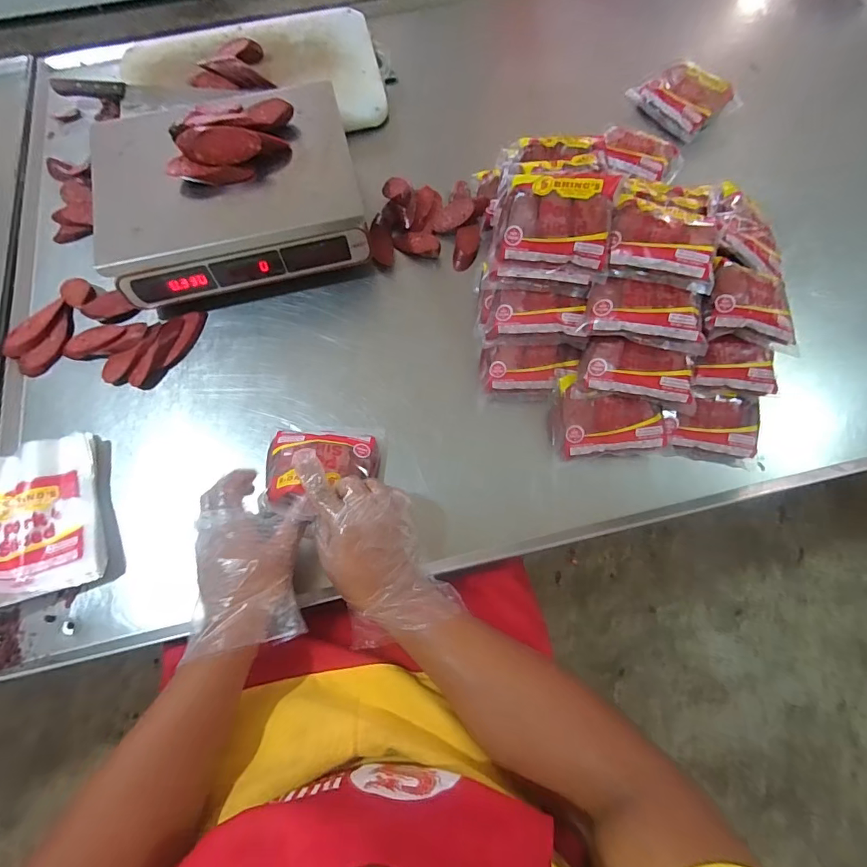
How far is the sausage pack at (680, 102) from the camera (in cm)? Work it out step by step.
Endpoints: (660, 130), (716, 75)
True span ≈ 13.4 cm
Span in the image = √((716 − 660)² + (130 − 75)²) = 78 px
Focal length ≈ 440 px
Distance = focal length × true span ÷ span in the image = 440 × 13.4 ÷ 78 = 75.6 cm
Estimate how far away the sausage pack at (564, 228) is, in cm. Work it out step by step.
Endpoints: (496, 222), (611, 222)
True span ≈ 13.7 cm
Span in the image = 611 − 496 = 115 px
Distance = focal length × true span ÷ span in the image = 440 × 13.7 ÷ 115 = 52.4 cm
